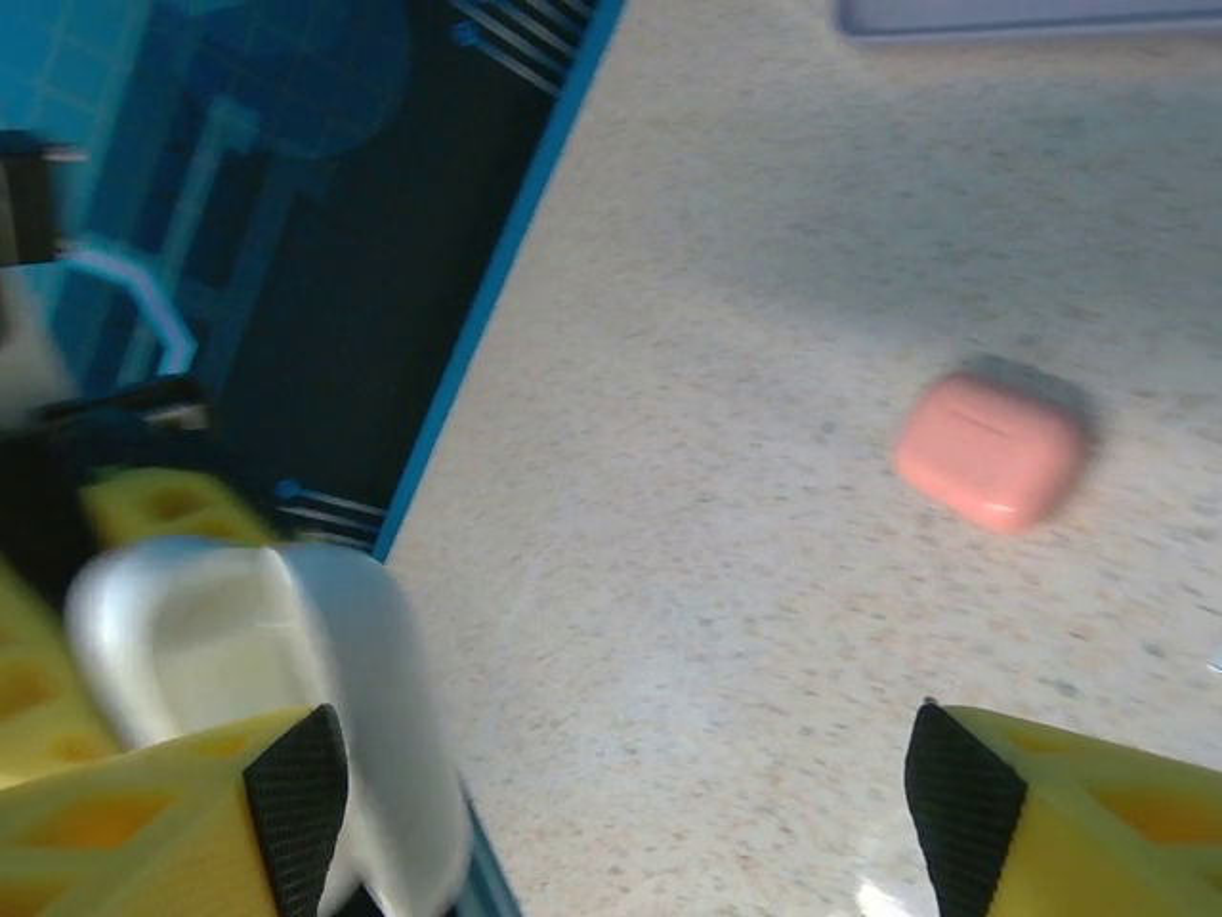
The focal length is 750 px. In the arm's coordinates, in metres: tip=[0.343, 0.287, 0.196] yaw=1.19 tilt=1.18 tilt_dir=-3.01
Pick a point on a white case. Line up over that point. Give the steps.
White case: at (270, 669)
Spot straight below the gripper: (1156, 799)
Error right in the picture: about -0.039 m
Error up in the picture: about 0.011 m
Picture right, in the arm's axes = (cos(yaw), sin(yaw)) = (cos(1.19), sin(1.19)) = (0.372, 0.928)
Picture up, in the arm's axes = (-sin(yaw), cos(yaw)) = (-0.928, 0.372)
Move = error right * picture right + error up * picture up = -0.039 * (0.372, 0.928) + 0.011 * (-0.928, 0.372) = (-0.025, -0.032) m
Goal = tip + move = (0.343, 0.287) + (-0.025, -0.032) = (0.318, 0.255) m
Distance to move = sqrt((-0.025)^2 + (-0.032)^2) = 0.041 m
Lined up before moving (within 0.02 m)? 0.041 >= 0.02, so no
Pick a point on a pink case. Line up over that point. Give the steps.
Pink case: at (993, 449)
Spot straight below the gripper: (1156, 799)
Error right in the picture: about -0.009 m
Error up in the picture: about 0.103 m
Picture right, in the arm's axes = (cos(yaw), sin(yaw)) = (cos(1.19), sin(1.19)) = (0.372, 0.928)
Picture up, in the arm's axes = (-sin(yaw), cos(yaw)) = (-0.928, 0.372)
Move = error right * picture right + error up * picture up = -0.009 * (0.372, 0.928) + 0.103 * (-0.928, 0.372) = (-0.099, 0.030) m
Goal = tip + move = (0.343, 0.287) + (-0.099, 0.030) = (0.244, 0.317) m
Distance to move = sqrt((-0.099)^2 + 0.030^2) = 0.103 m
Lined up before moving (within 0.02 m)? 0.103 >= 0.02, so no
